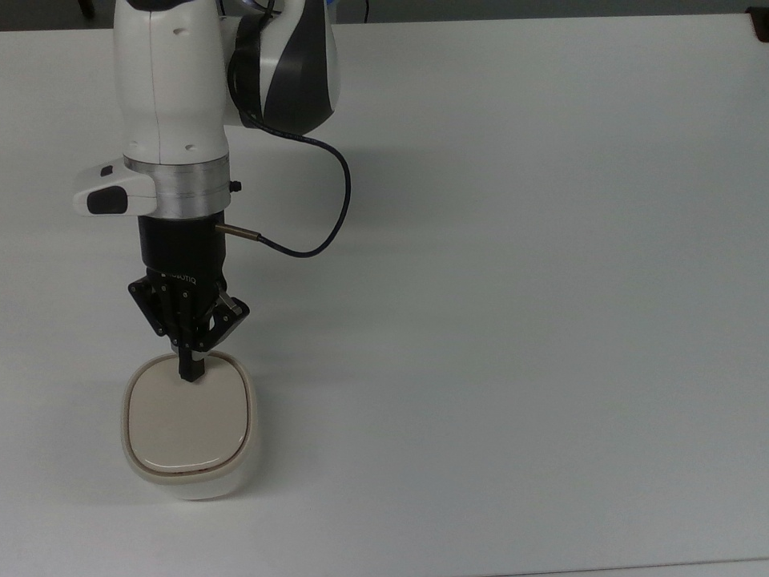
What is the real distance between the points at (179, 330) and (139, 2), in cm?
29.3
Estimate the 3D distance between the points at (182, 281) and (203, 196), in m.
0.10
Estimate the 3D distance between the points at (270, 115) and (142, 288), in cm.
20.5
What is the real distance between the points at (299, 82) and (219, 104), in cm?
7.6
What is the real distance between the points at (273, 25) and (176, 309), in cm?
26.9
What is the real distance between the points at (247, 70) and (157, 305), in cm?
23.8
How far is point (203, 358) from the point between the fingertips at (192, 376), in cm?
2.7
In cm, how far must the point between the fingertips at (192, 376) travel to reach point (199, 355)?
3.4
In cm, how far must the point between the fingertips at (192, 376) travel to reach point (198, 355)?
3.5
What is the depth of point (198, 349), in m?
0.68
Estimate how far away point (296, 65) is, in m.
0.61
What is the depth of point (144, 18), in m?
0.52
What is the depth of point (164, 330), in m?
0.68
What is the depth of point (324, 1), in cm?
62.8
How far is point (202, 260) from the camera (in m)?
0.62
